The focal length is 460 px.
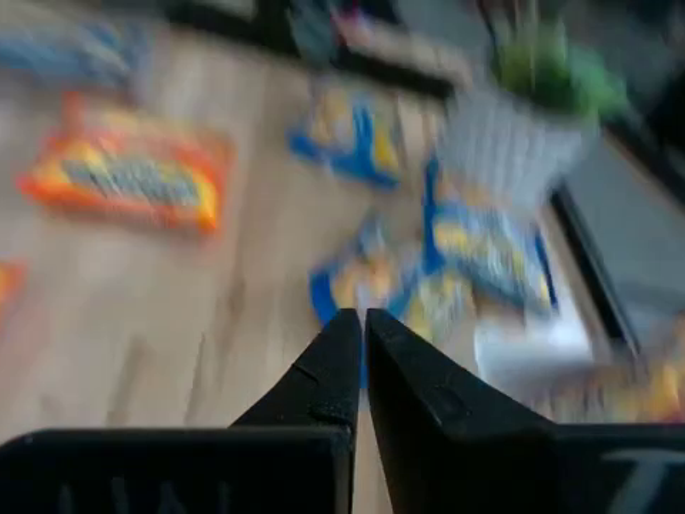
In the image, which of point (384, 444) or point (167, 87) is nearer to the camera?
point (384, 444)

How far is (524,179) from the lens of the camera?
0.445m

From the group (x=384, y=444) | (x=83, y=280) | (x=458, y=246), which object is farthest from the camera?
(x=458, y=246)

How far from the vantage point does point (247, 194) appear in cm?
40.7

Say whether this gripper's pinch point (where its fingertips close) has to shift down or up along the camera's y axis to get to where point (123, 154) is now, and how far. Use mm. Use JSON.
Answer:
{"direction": "up", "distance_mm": 96}

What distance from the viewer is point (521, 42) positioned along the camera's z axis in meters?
0.409

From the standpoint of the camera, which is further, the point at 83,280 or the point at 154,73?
the point at 154,73

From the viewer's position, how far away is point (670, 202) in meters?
2.614

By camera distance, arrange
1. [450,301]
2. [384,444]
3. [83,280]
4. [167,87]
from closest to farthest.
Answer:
[384,444] < [83,280] < [450,301] < [167,87]

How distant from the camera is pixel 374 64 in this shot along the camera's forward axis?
0.612 metres

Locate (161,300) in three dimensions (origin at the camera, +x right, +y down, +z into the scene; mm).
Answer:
(-124, 30, 315)

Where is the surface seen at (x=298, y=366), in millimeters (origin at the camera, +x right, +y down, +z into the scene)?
(-7, 18, 76)

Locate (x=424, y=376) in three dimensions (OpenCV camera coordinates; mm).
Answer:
(13, 18, 72)

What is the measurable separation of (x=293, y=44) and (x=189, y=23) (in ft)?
0.415

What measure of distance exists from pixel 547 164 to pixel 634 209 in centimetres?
240.7

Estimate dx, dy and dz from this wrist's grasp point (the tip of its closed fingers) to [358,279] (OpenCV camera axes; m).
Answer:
(0.005, -0.002, 0.225)

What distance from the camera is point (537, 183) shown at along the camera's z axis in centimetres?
45.4

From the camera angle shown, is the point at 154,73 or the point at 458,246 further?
the point at 154,73

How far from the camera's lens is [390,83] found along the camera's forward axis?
61.5cm

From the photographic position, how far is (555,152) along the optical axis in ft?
1.392

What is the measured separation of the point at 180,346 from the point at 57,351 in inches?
2.79

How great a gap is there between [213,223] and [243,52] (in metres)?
0.308

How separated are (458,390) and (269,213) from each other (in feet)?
1.140

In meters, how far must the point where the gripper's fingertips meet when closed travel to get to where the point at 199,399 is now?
0.208

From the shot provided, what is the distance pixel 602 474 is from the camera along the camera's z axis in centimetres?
3.5

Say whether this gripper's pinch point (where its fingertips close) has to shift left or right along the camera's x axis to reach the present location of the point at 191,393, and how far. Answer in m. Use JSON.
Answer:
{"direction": "left", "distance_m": 0.099}

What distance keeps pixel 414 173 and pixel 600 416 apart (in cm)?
30.1
